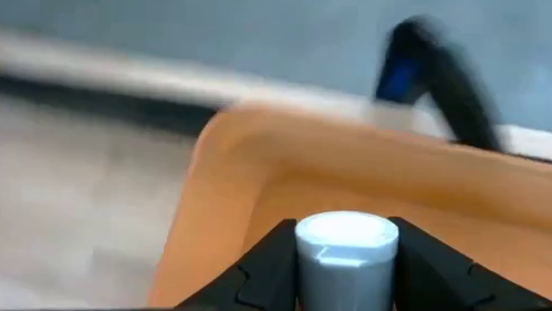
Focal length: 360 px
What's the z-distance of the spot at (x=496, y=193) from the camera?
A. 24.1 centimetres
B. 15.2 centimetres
B
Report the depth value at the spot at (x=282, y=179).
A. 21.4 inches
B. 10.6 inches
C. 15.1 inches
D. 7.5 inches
D
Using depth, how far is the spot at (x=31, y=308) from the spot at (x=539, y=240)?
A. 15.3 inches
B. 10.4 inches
B
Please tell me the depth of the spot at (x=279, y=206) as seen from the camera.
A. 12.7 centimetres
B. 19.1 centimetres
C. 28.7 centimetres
B
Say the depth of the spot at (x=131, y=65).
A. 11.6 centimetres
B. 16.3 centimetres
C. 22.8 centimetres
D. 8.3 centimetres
C
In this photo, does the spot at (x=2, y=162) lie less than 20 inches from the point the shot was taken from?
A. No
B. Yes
B
